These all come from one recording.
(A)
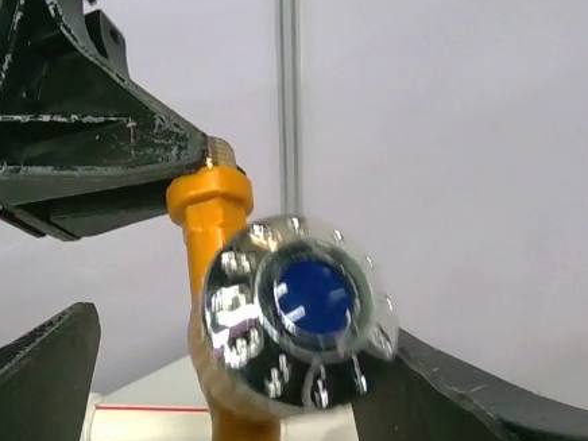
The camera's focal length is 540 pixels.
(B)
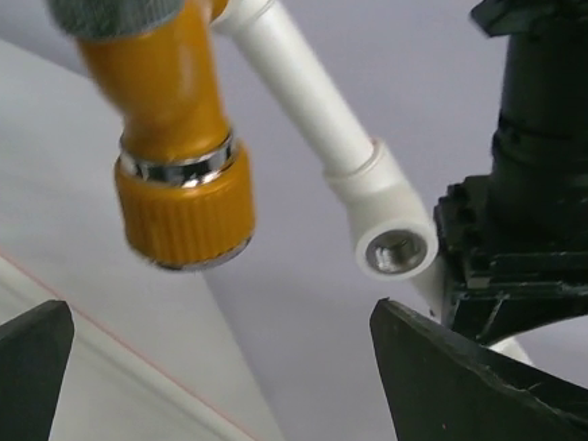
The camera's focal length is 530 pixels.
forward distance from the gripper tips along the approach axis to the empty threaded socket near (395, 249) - 81 millimetres
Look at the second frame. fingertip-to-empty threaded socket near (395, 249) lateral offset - right: 86 millimetres
